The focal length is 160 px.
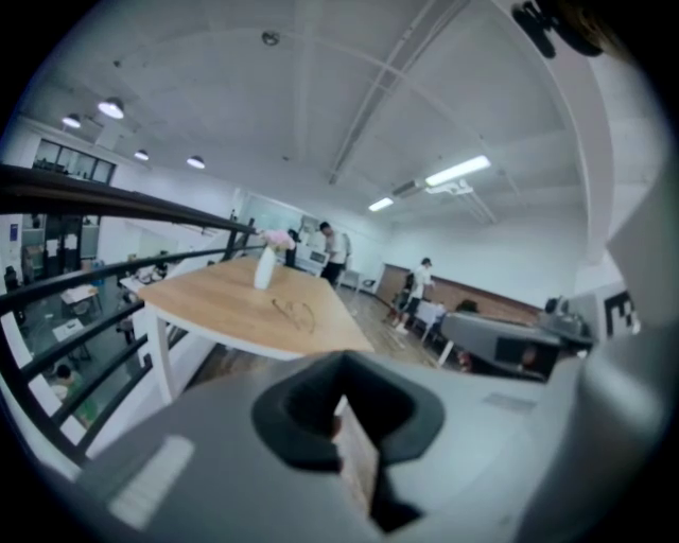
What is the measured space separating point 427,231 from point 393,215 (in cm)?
168.3

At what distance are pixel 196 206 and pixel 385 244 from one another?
22.855 ft

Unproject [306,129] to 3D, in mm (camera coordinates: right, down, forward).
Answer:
(-728, -3087, 2750)

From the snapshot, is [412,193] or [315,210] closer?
[412,193]

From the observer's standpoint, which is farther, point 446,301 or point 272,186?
point 272,186

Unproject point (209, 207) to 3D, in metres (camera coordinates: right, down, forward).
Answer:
(-4.275, -2.125, 4.182)

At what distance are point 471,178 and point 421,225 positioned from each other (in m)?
2.45

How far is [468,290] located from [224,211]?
6974 mm

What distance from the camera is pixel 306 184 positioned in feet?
15.98

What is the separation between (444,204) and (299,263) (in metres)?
3.82

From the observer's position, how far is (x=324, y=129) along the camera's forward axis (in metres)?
2.72

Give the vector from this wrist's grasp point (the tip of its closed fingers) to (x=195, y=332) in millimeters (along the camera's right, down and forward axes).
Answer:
(-370, 100, 197)

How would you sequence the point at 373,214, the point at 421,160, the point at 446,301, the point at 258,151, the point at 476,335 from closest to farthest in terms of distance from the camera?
the point at 476,335 → the point at 421,160 → the point at 446,301 → the point at 258,151 → the point at 373,214

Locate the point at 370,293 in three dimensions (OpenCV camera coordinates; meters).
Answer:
(1.181, 0.817, 5.951)

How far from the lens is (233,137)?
3113 millimetres

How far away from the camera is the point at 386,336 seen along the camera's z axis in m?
2.59

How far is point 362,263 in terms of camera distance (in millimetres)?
6004

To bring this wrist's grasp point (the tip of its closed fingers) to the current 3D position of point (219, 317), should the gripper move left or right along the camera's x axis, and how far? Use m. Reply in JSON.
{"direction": "left", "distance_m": 0.340}

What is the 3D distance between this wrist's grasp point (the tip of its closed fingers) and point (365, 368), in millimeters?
30

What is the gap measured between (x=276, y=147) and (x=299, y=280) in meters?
4.53

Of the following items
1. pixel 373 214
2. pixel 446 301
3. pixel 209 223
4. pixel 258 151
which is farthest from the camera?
pixel 373 214

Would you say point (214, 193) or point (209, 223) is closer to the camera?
point (209, 223)

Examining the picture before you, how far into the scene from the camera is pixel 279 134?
298.6 centimetres

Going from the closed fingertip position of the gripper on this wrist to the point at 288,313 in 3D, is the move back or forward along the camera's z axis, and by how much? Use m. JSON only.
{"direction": "forward", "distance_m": 0.463}

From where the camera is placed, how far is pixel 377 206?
4.62m

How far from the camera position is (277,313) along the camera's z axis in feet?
1.79

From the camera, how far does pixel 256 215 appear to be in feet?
16.21
